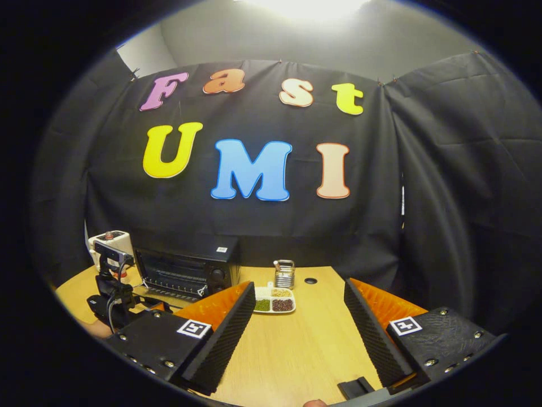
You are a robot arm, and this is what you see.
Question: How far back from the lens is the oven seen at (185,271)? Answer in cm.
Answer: 57.2 centimeters

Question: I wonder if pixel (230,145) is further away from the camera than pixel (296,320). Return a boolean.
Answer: True

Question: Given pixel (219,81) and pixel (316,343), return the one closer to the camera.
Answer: Pixel (316,343)

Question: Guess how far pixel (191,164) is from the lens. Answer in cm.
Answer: 78.1 centimeters

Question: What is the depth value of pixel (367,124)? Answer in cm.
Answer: 82.1 centimeters

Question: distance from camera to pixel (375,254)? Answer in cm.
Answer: 80.5 centimeters

